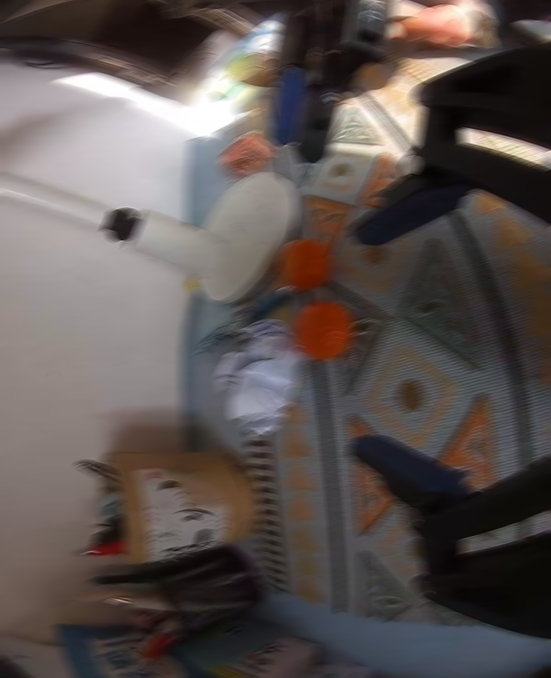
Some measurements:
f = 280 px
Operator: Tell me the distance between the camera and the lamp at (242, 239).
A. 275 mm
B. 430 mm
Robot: A
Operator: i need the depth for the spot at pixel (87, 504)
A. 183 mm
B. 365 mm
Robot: A
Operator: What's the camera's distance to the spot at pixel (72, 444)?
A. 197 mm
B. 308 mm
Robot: A
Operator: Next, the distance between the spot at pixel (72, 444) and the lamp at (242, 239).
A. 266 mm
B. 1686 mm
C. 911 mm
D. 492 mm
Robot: A
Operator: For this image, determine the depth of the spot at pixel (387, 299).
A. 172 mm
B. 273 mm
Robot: A
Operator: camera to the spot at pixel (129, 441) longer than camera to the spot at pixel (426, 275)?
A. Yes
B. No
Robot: A
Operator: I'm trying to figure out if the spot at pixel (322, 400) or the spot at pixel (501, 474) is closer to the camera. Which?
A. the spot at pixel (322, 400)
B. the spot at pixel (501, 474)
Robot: B
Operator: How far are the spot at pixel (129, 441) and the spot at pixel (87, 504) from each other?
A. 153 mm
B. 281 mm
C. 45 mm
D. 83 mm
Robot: D
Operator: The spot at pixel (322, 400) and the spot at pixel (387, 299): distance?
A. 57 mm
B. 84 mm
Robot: B
